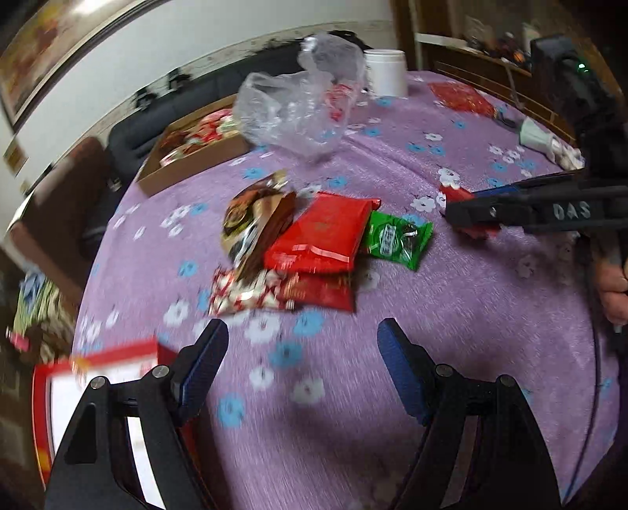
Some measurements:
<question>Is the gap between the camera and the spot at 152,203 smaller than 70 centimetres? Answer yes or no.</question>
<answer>Yes.</answer>
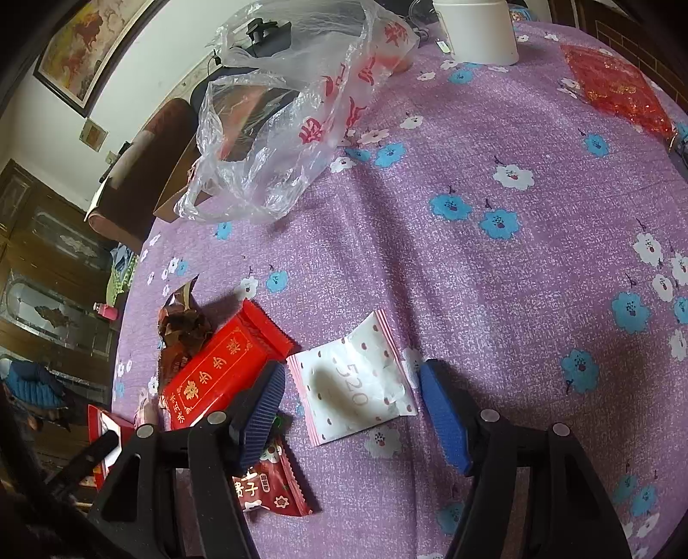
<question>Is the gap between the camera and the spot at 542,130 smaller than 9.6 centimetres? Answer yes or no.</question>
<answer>No.</answer>
